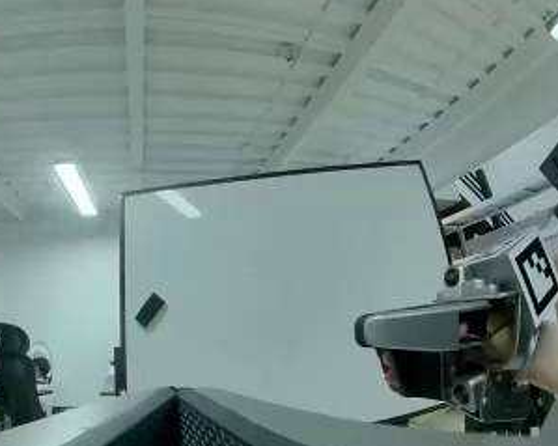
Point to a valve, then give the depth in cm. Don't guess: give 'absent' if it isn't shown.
absent
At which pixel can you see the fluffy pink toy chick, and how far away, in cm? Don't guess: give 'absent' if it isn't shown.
absent
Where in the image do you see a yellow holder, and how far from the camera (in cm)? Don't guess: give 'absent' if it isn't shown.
absent
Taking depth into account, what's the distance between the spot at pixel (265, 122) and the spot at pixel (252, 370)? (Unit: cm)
236.1 centimeters
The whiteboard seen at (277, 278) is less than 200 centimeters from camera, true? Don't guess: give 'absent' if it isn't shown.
yes
